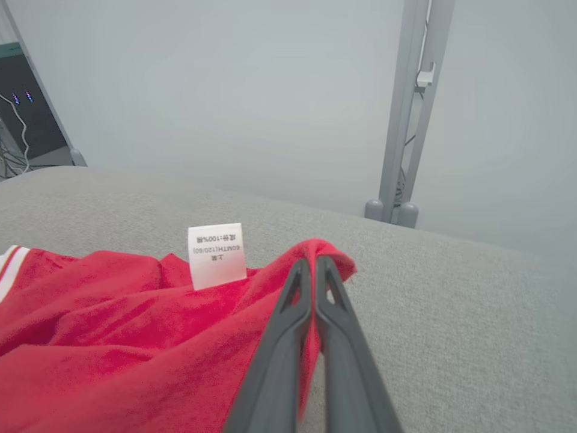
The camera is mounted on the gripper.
Farther one, the spot at (94, 60) or the grey upright post seen at (411, 108)?
=> spot at (94, 60)
Farther one, the spot at (541, 209) or the spot at (304, 218)?
=> spot at (541, 209)
Farther one, the spot at (222, 109) or the spot at (563, 163)?
=> spot at (222, 109)
Farther one, the spot at (238, 79) or the spot at (509, 118)?
=> spot at (238, 79)
